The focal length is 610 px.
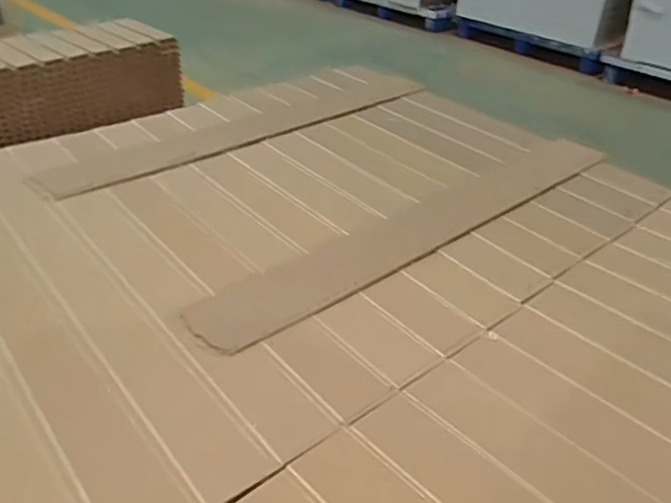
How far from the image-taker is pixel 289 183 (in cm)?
52.5

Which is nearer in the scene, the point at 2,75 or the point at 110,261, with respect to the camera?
the point at 110,261

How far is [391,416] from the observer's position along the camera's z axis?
321 millimetres

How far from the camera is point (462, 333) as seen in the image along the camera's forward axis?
0.38 meters

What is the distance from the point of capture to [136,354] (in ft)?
1.14

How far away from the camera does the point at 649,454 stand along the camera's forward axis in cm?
30.7

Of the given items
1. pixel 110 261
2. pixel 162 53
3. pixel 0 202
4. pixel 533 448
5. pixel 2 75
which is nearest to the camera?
pixel 533 448

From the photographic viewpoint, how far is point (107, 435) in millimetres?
298

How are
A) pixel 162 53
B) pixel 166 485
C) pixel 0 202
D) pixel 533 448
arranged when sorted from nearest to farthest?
pixel 166 485
pixel 533 448
pixel 0 202
pixel 162 53

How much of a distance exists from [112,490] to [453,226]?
31.1 cm

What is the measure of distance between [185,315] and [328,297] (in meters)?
0.09

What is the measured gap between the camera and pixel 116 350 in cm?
34.7

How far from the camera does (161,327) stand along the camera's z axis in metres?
0.37

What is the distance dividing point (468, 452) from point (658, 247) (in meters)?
0.27

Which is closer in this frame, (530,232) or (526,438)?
(526,438)

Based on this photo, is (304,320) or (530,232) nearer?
(304,320)

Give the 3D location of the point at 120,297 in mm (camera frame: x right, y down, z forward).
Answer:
(-136, 29, 386)

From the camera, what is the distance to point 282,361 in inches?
13.72

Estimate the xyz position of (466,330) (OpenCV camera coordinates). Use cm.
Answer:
(8.2, 4.9, 38.0)

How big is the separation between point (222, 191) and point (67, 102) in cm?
68.3

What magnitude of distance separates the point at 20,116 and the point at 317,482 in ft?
3.10

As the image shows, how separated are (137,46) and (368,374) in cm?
96.0

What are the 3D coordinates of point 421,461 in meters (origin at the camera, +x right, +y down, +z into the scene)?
(0.042, 0.103, 0.297)
